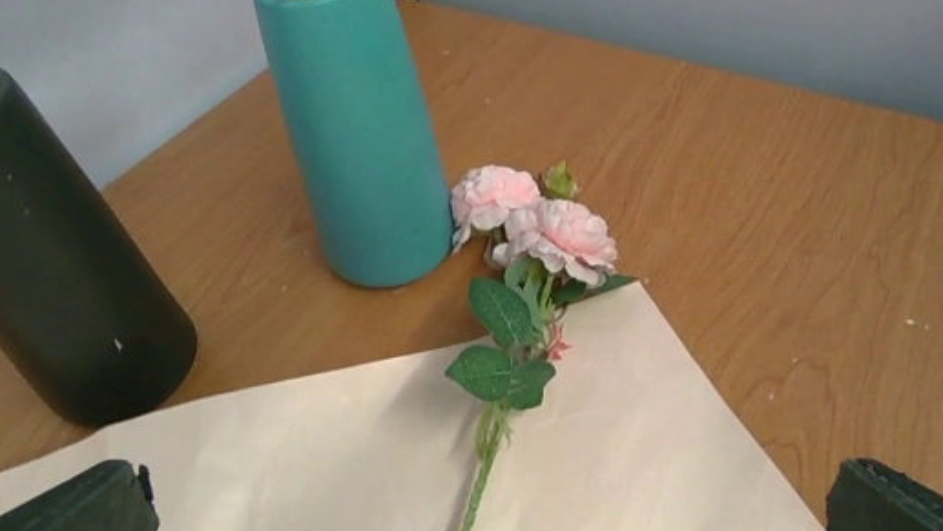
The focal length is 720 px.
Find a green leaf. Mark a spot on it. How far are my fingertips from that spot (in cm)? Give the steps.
Where the fingertips would meet: pixel (485, 504), depth ≈ 9.5 cm
Green leaf: pixel (500, 309), depth ≈ 41.6 cm
Forward = object depth − fingertip depth = 41.6 − 9.5 = 32.1 cm
Right of the fingertips ≈ 1.3 cm
Down from the fingertips ≈ 0.4 cm
Distance = √(forward² + right² + down²) = √(32.1² + 1.3² + 0.4²) = 32.1 cm
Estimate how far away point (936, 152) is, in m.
0.552
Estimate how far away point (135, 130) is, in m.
0.635
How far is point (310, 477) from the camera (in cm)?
40.2
